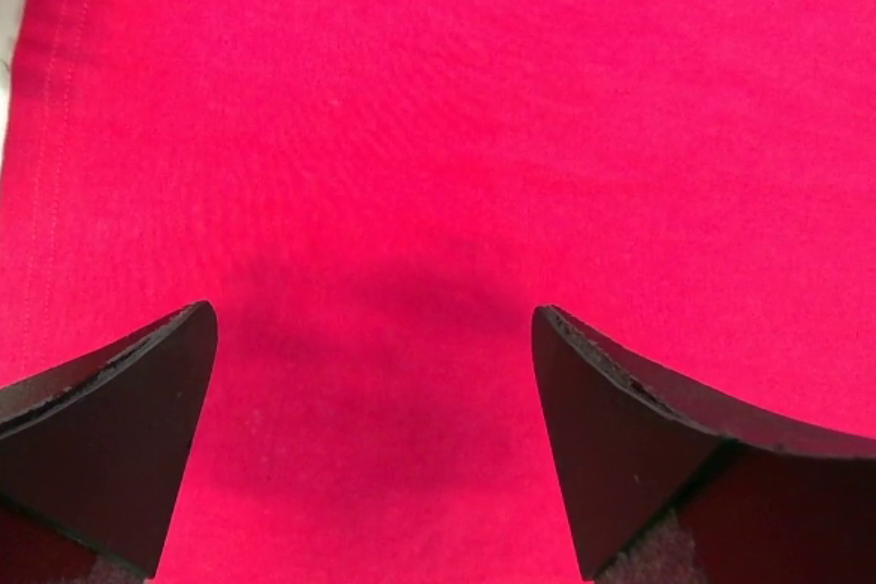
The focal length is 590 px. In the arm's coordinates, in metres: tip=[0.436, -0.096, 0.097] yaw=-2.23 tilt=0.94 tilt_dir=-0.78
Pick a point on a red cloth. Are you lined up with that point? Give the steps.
Red cloth: at (383, 118)
Where the gripper would land if it went straight down: (352, 301)
Error right in the picture ≈ 0.011 m
Error up in the picture ≈ 0.069 m
Picture right, in the arm's axes = (cos(yaw), sin(yaw)) = (cos(-2.23), sin(-2.23)) = (-0.612, -0.790)
Picture up, in the arm's axes = (-sin(yaw), cos(yaw)) = (0.790, -0.612)
Move = error right · picture right + error up · picture up = 0.011 · (-0.612, -0.790) + 0.069 · (0.790, -0.612) = (0.048, -0.051) m
Target = tip + move = (0.436, -0.096) + (0.048, -0.051) = (0.484, -0.147) m
Length of the move = √(0.048² + (-0.051)²) = 0.070 m
Lined up (within 0.02 m)? 0.070 ≥ 0.02, so no
